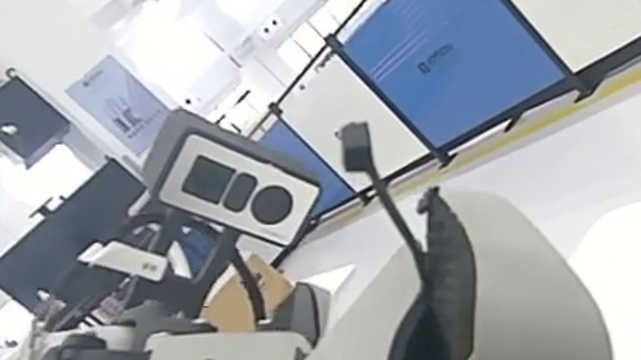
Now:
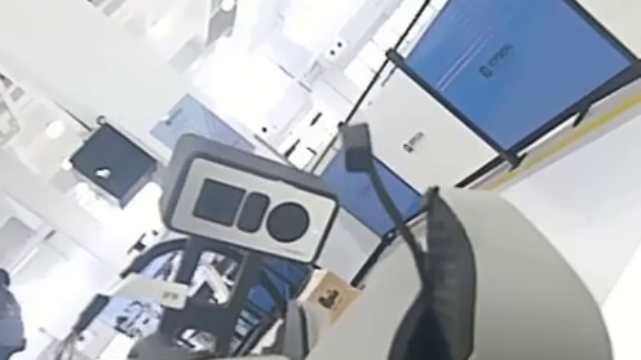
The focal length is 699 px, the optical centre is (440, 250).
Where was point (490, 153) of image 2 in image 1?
[421, 149]
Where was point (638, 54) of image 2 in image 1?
[573, 68]
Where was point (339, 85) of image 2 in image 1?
[271, 64]
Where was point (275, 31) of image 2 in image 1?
[207, 1]
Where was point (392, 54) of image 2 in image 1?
[330, 40]
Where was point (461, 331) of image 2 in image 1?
on the gripper
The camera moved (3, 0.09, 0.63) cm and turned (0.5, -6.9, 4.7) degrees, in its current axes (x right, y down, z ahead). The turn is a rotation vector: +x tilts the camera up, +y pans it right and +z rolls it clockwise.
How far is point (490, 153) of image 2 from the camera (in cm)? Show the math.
In image 1: (421, 149)
Lens distortion: small
Corrected for the turn = (421, 149) rotated by (-0.5, 6.9, -4.7) degrees = (497, 153)
Disparity in x = 497 - 490 = 7 px, too small to triangulate
Depth by eye ≈ 435.1 cm
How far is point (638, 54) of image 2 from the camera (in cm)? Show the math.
In image 1: (573, 68)
Lens distortion: small
Corrected for the turn = (573, 68) rotated by (-0.5, 6.9, -4.7) degrees = (646, 55)
Disparity in x = 646 - 638 = 8 px, too small to triangulate
Depth by eye ≈ 317.8 cm
